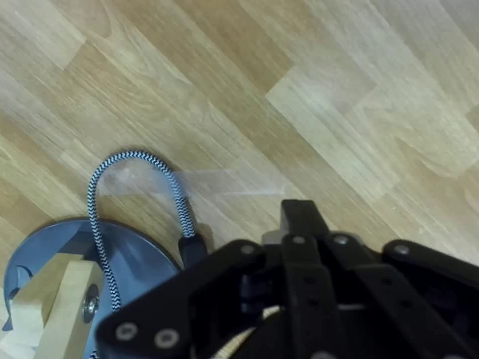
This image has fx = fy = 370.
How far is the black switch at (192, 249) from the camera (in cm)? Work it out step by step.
Physical span ≈ 2.0 cm
Edge pixels: (179, 253), (206, 246)
Span in pixels = sqrt((206 - 179)^2 + (253 - 246)^2) = 28 px
Distance from the camera = focal length * physical span / span in pixels = 370 * 2.0 / 28 = 26.4 cm
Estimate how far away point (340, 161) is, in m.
0.243
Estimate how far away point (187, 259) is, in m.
0.254
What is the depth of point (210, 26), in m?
0.219
